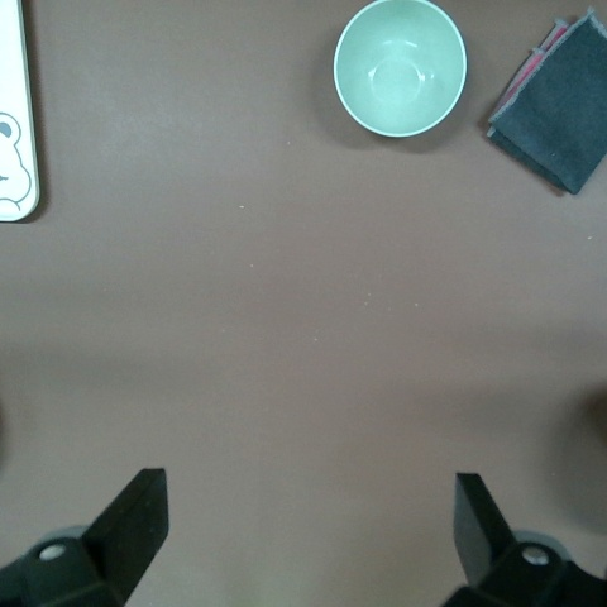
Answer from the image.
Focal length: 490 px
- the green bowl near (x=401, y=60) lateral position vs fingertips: 68 millimeters to the right.
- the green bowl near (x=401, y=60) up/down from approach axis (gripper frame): 264 millimeters up.
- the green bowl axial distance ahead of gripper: 351 millimeters.
